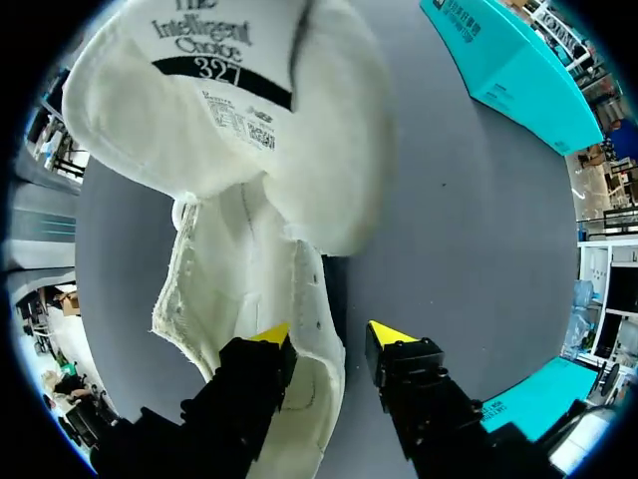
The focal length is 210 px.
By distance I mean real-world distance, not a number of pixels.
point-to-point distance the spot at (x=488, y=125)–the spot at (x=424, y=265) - 21.9 centimetres
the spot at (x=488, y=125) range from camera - 18.6 centimetres
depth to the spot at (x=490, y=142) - 18.5 centimetres
